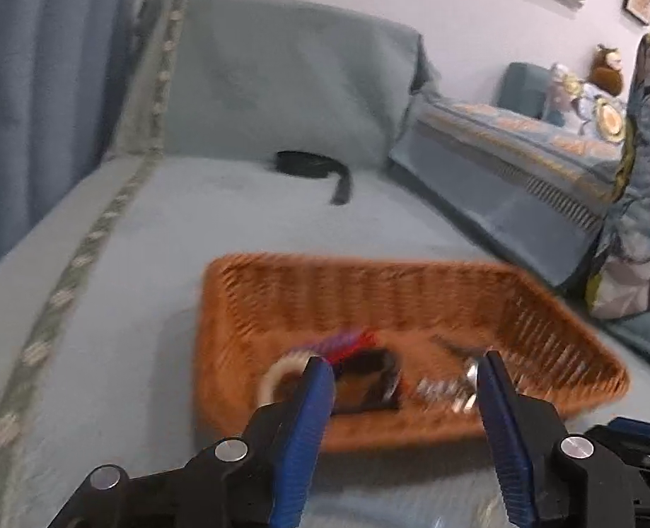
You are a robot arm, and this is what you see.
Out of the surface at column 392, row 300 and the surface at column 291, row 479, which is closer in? I'd say the surface at column 291, row 479.
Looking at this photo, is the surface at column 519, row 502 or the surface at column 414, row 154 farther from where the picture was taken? Probably the surface at column 414, row 154.
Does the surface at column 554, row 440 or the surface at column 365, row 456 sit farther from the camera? The surface at column 365, row 456 lies farther out.
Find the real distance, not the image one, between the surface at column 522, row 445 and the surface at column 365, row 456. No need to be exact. They're about 200 mm apart.
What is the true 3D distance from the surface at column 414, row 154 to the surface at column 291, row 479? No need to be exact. Approximately 1064 mm.
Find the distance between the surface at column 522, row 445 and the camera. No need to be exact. Roughly 74 mm from the viewpoint.
